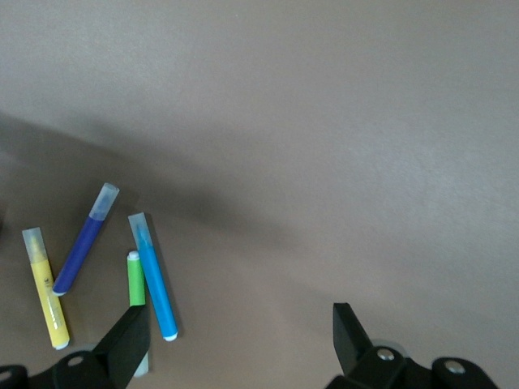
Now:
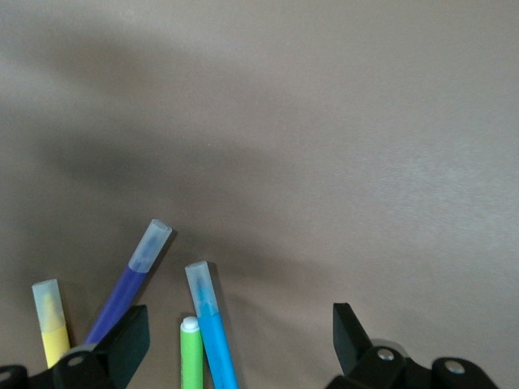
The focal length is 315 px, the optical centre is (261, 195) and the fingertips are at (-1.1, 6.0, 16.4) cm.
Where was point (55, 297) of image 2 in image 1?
[39, 239]
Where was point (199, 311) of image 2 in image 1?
[139, 245]
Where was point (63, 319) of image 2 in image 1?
[46, 255]
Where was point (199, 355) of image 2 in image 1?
[141, 276]
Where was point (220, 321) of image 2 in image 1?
[154, 252]
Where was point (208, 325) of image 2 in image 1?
[145, 254]
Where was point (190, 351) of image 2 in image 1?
[133, 273]
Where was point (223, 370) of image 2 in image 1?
[156, 286]
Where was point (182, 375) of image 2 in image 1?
[129, 292]
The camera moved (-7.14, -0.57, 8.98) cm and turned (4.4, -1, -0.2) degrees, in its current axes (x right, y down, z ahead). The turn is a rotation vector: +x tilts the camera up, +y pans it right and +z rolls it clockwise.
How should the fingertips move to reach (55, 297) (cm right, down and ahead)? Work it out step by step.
Match in image 1: (39, 239)
Lens distortion: small
Without the rotation = (39, 239) rotated by (-4.4, 1, 0.2) degrees = (44, 263)
Disparity in y = 263 − 297 = -34 px
Pixels from centre = 263 − 195 = 68 px
Depth = (focal length × move down − pixels from centre × move ahead) / disparity = (315 × (-0.57) − 68 × 8.98) / (-34) = (-179.55 − 610.64) / (-34) = -790.19 / (-34) = 23.2 cm
Right of the camera ≈ -15.3 cm
Down from the camera ≈ 7.6 cm
From the fingertips = (right, down, depth) − fingertips = (-15.3, 7.6, 23.2) − (-1.1, 6.0, 16.4) = (-14.2, 1.6, 6.8) cm
Between the fingers? no
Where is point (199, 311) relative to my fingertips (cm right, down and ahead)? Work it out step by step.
Match in image 1: (139, 245)
Lens distortion: small
Without the rotation = (139, 245) rotated by (-4.4, 1, 0.2) degrees = (143, 269)
Disparity in x = 143 − 199 = -56 px
Pixels from centre = 143 − 261 = -118 px
Depth = (focal length × move right − pixels from centre × move ahead) / disparity = (315 × (-7.14) − (-118) × 8.98) / (-56) = (-2249.1 − (-1059.64)) / (-56) = -1189.46 / (-56) = 21.2 cm
Right of the camera = (x − centre x) × depth / focal length = (199 − 261) × 21.2 / 315 = -4.2 cm
Down from the camera = (y − centre y) × depth / focal length = (311 − 195) × 21.2 / 315 = 7.8 cm
From the fingertips = (right, down, depth) − fingertips = (-4.2, 7.8, 21.2) − (-1.1, 6.0, 16.4) = (-3.1, 1.8, 4.8) cm
Between the fingers? no
